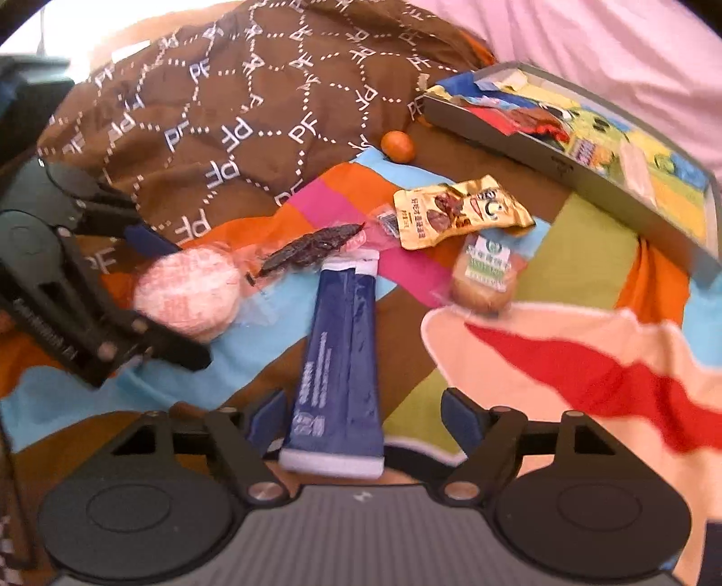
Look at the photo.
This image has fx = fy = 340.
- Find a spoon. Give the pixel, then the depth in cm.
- I'd need a view that shows the spoon, and this one doesn't.
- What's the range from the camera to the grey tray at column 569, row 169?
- 23.5 cm from the camera.
